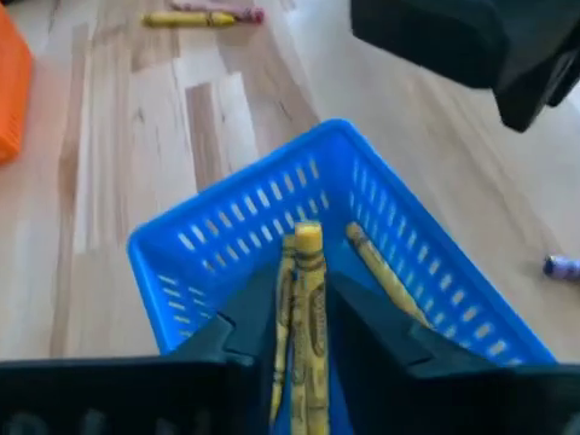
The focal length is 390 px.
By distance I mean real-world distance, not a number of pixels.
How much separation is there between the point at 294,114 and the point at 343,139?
0.306 ft

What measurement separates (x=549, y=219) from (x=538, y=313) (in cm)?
4.9

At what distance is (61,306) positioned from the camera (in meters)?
0.228

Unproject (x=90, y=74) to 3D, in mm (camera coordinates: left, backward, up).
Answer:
(171, -325, 122)

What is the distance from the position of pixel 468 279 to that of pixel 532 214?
0.293ft

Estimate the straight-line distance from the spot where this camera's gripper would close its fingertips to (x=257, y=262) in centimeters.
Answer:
10.9

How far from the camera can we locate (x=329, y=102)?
0.260 metres

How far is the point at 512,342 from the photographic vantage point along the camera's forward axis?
0.428ft

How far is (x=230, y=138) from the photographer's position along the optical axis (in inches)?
10.32

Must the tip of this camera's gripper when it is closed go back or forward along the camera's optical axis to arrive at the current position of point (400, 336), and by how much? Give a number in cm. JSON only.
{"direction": "back", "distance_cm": 4.1}

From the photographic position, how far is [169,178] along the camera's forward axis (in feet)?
0.840

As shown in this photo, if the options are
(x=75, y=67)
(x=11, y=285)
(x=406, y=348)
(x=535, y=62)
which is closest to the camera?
(x=406, y=348)

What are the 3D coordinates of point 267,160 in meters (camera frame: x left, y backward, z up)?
(0.010, -0.176, 0.026)

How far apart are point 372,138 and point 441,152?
1.58 inches

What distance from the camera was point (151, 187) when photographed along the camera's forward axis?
25.5 centimetres

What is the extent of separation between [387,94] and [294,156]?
0.356 ft

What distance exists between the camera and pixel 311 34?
0.963ft

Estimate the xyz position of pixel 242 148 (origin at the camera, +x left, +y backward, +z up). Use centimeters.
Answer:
(3.1, -25.6, 4.6)

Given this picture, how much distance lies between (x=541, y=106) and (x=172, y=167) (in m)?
0.208

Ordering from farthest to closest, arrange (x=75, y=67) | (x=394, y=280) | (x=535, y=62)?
(x=75, y=67) > (x=394, y=280) > (x=535, y=62)

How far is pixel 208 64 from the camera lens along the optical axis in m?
0.301

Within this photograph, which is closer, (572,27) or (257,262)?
(572,27)

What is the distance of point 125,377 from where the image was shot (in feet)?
0.112

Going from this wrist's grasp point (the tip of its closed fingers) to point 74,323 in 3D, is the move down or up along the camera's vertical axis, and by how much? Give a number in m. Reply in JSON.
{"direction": "down", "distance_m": 0.043}

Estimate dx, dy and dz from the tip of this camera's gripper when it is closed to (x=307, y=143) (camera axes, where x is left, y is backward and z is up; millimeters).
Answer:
(-2, -67, 52)

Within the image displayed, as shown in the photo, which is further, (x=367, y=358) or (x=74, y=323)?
(x=74, y=323)

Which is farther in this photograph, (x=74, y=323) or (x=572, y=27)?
(x=74, y=323)
